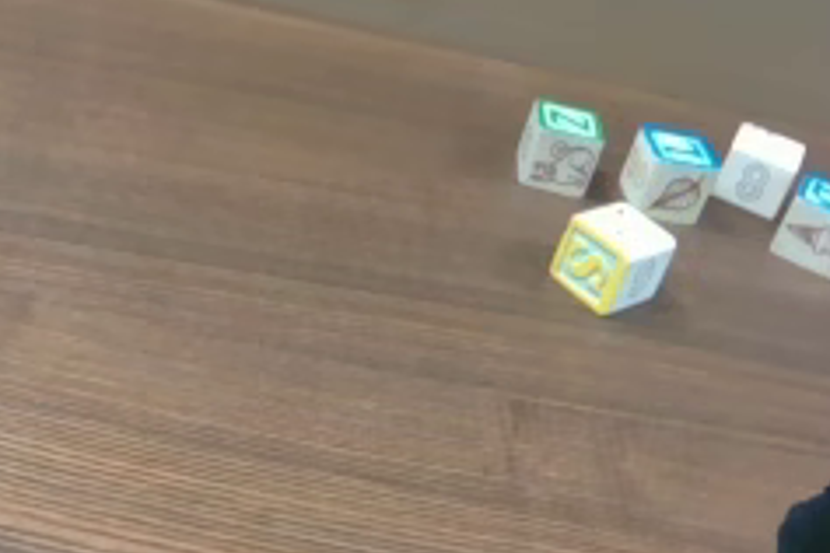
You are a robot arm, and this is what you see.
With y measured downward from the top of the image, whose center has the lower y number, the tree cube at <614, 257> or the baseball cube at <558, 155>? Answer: the baseball cube
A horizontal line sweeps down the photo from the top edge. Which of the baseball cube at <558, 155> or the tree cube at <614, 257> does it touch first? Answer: the baseball cube
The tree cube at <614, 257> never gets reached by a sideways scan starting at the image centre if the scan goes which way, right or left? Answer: left
